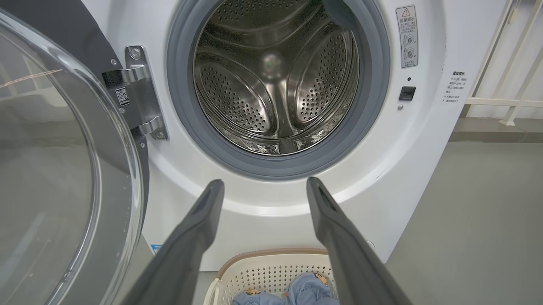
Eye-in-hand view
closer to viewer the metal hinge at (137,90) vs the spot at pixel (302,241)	the metal hinge at (137,90)
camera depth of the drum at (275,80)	0.61m
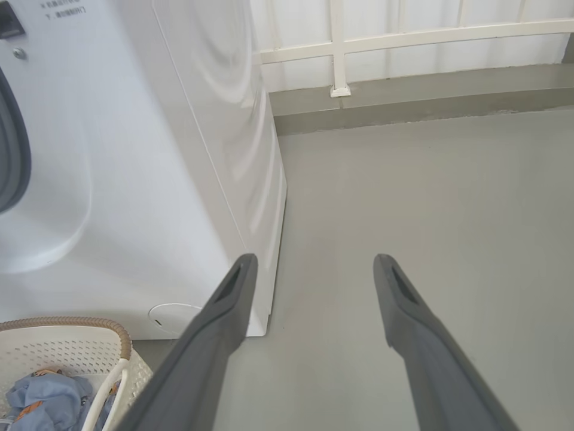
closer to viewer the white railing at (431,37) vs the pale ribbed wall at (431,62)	the white railing
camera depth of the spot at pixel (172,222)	0.29m
